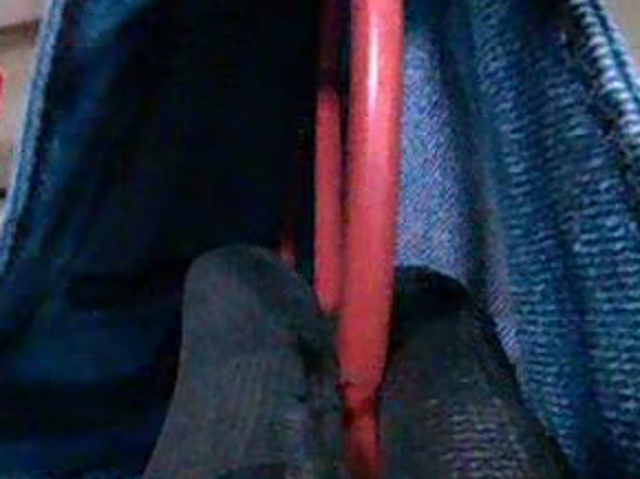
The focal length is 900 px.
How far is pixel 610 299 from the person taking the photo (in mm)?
73

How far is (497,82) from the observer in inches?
3.42

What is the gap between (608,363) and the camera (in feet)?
0.241

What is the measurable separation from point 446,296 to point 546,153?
0.016 metres

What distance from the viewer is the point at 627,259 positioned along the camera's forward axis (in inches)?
2.79

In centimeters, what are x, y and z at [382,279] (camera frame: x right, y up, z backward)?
(0.5, -0.3, -7.3)

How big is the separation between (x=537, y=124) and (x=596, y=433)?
0.027 m

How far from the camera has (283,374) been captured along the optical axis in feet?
0.223

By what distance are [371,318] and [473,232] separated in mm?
32

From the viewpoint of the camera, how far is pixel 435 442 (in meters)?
0.065

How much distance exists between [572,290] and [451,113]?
32 millimetres

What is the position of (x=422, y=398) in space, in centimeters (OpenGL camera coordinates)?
(0.8, -1.2, -6.9)

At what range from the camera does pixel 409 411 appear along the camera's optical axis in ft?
0.225

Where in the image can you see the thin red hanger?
(371, 25)

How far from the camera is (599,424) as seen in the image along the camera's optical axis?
0.245 feet
